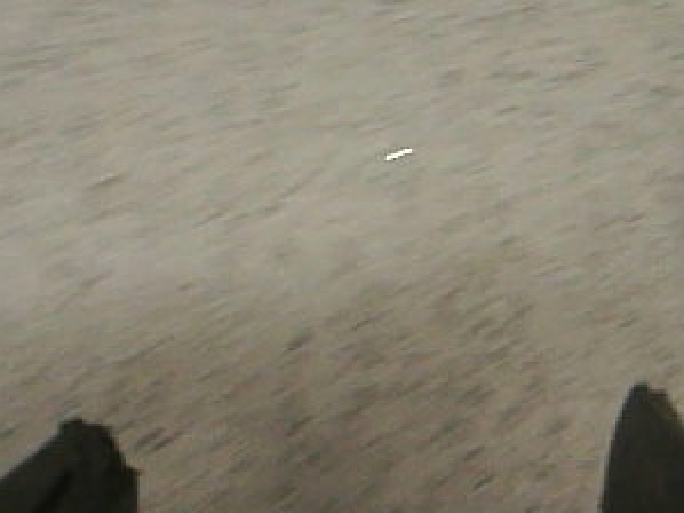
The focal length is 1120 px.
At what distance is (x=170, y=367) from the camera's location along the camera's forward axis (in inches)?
10.08

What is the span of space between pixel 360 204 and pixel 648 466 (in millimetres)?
166

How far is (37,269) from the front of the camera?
0.262 m

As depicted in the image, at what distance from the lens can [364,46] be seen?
28.6 centimetres

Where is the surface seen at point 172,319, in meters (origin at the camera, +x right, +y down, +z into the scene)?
(-0.039, 0.014, 0.260)

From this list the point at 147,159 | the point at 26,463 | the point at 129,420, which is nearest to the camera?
the point at 26,463

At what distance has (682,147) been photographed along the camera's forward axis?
0.282 meters

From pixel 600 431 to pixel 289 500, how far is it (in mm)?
73

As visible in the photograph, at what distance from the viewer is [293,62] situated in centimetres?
28.3

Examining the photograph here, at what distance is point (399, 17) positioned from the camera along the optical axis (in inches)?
11.38

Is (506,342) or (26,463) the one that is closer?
(26,463)

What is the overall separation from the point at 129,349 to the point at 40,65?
7.5cm

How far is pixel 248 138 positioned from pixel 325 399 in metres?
0.067

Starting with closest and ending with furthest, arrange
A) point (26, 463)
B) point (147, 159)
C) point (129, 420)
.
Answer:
point (26, 463), point (129, 420), point (147, 159)

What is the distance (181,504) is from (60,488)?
0.152m

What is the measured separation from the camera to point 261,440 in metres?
0.252

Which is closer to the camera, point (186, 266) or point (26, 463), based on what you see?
point (26, 463)

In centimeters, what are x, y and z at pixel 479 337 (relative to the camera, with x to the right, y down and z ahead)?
(3.2, 1.9, 26.3)

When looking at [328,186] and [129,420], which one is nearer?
[129,420]

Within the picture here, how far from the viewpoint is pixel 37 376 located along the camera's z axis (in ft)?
0.833

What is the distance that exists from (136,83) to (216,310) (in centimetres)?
6.1

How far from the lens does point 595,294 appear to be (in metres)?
0.268

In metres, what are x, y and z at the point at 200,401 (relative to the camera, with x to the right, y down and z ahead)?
(-0.032, 0.033, 0.254)
